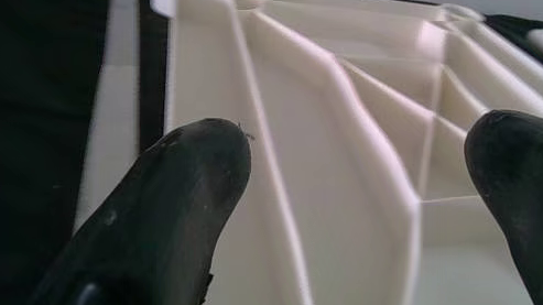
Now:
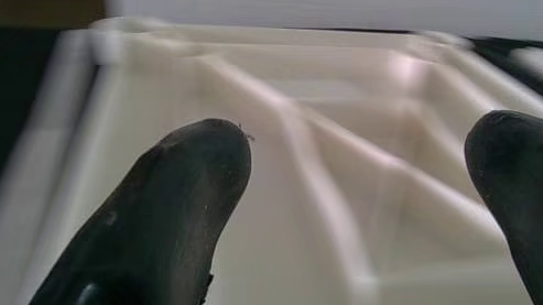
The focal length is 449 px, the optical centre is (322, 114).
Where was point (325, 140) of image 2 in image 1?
[369, 91]
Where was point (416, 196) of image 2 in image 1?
[450, 143]
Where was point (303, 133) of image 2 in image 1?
[348, 84]
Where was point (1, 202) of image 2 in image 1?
[99, 122]
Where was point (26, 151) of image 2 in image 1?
[109, 83]
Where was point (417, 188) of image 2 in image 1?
[450, 137]
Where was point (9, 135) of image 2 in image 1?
[90, 69]
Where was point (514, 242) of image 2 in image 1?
on the gripper
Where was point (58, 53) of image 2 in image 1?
out of view
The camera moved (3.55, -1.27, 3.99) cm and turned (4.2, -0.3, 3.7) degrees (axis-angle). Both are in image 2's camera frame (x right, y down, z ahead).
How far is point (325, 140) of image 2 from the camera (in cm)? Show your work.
In image 1: (369, 91)
Lens distortion: small
Corrected for the turn = (369, 91) rotated by (-4.2, 0.3, -3.7) degrees = (371, 121)
Parallax in x = 371 - 325 = 46 px
Pixels from centre = 371 - 322 = 49 px
Depth = (focal length * move right - pixels from centre * move ahead) / parallax = (449 * 3.55 - 49 * 3.99) / 46 = (1593.95 - 195.51) / 46 = 1398.44 / 46 = 30.4 cm
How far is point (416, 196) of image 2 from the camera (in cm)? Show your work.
In image 1: (450, 143)
Lens distortion: small
Corrected for the turn = (450, 143) rotated by (-4.2, 0.3, -3.7) degrees = (456, 168)
Parallax in x = 456 - 416 = 40 px
Pixels from centre = 456 - 322 = 134 px
Depth = (focal length * move right - pixels from centre * move ahead) / parallax = (449 * 3.55 - 134 * 3.99) / 40 = (1593.95 - 534.66) / 40 = 1059.29 / 40 = 26.5 cm
